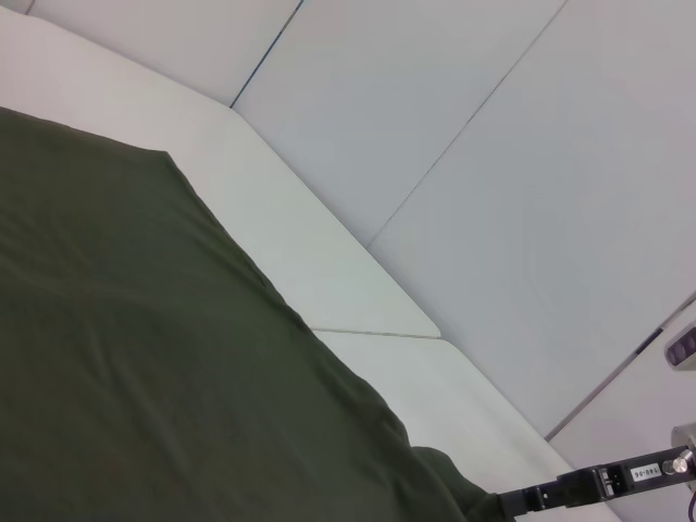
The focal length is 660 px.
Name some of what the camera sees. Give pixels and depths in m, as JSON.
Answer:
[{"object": "table", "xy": [326, 273], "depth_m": 0.806}]

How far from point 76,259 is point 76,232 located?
0.119 feet

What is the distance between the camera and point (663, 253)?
0.787 metres

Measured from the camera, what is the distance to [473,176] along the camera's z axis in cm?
92.2

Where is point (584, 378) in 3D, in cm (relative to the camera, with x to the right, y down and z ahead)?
(30.3, 14.2, 82.7)

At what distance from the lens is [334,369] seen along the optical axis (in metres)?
0.591

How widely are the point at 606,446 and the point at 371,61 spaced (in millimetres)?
637

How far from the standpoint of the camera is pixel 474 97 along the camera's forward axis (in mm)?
929

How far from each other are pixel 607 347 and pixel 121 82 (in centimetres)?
69.9

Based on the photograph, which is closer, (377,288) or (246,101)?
(377,288)

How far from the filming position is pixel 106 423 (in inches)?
14.34

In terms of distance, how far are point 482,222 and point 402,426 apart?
421 millimetres

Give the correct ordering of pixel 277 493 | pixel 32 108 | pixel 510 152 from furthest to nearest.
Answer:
1. pixel 510 152
2. pixel 32 108
3. pixel 277 493

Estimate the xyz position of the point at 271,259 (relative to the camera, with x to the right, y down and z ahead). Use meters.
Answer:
(-0.075, -0.006, 0.722)

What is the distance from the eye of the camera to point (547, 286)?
2.815 ft

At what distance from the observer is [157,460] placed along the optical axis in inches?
14.37

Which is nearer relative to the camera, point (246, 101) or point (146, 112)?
point (146, 112)

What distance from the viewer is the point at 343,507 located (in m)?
0.438
